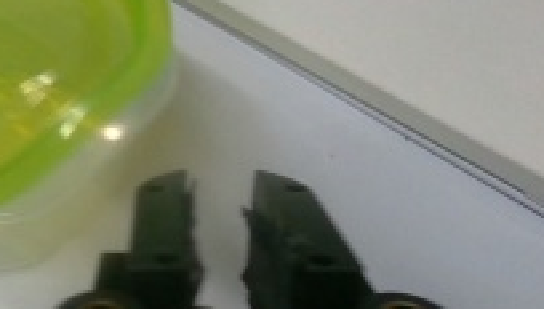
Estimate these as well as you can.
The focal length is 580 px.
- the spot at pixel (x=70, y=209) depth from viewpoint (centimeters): 17
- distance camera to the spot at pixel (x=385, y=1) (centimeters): 22
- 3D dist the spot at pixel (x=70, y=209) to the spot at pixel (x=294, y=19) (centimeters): 10
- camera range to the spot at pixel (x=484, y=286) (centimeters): 17
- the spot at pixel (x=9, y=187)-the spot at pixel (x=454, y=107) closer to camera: spot at pixel (x=9, y=187)
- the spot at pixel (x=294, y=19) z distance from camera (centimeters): 21
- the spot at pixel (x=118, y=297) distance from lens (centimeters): 7
